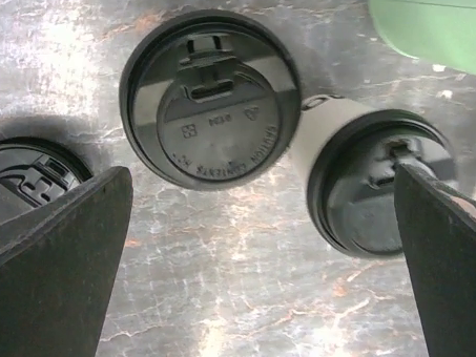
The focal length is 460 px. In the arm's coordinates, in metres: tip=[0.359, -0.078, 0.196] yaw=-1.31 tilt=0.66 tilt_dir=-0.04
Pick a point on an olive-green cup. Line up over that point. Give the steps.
Olive-green cup: pixel (210, 113)
Spot straight below the gripper: (228, 120)
Offset right in the picture ~ -0.008 m
Offset up in the picture ~ 0.003 m
Picture right, in the arm's axes = (cos(yaw), sin(yaw)) = (cos(-1.31), sin(-1.31)) = (0.258, -0.966)
Picture up, in the arm's axes = (-sin(yaw), cos(yaw)) = (0.966, 0.258)
Move = offset right * picture right + offset up * picture up = -0.008 * (0.258, -0.966) + 0.003 * (0.966, 0.258) = (0.001, 0.009) m
Goal = tip + move = (0.359, -0.078) + (0.001, 0.009) = (0.360, -0.069) m
Distance to move = sqrt(0.001**2 + 0.009**2) = 0.009 m
Lined up before the move (within 0.02 m)? 0.009 < 0.02, so yes
